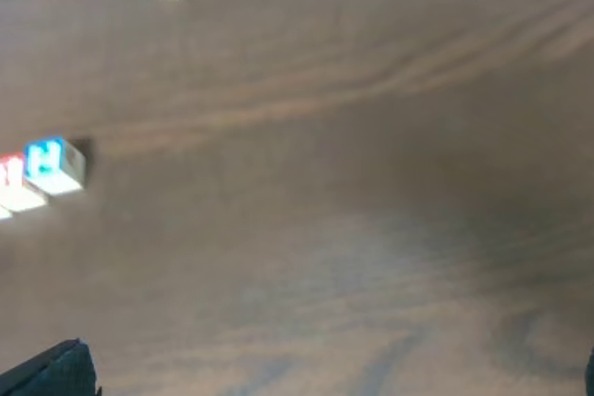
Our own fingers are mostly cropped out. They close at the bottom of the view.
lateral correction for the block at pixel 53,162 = left
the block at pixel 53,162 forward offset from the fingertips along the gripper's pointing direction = 27.7 cm
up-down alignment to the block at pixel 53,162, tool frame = 6.3 cm down
